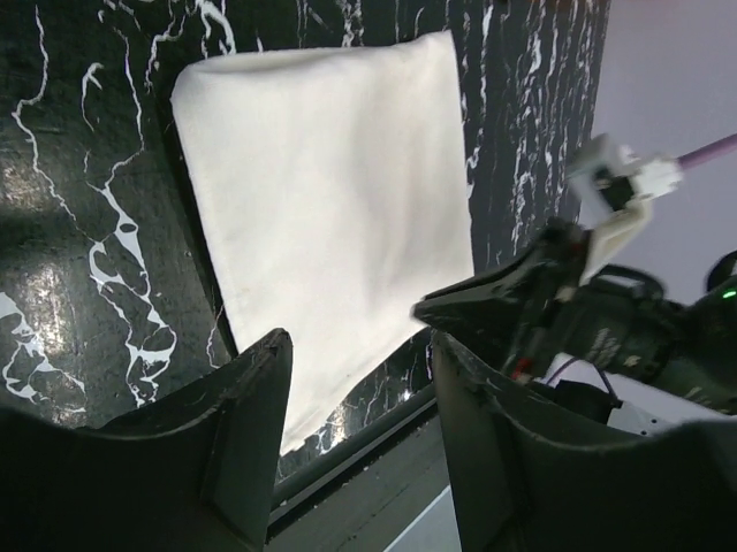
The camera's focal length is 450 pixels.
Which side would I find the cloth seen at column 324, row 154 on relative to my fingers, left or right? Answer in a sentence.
The side of the gripper that the cloth seen at column 324, row 154 is on is the left.
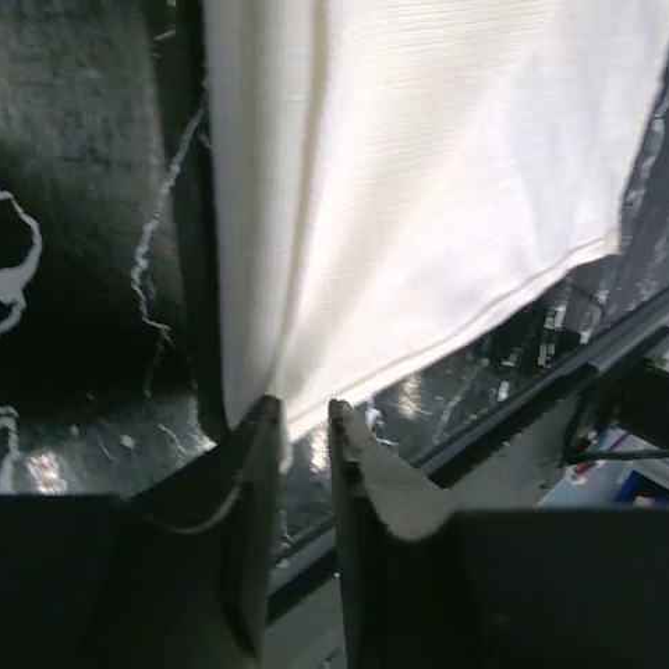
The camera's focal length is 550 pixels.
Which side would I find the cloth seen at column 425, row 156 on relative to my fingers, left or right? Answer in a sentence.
The side of the gripper that the cloth seen at column 425, row 156 is on is the right.
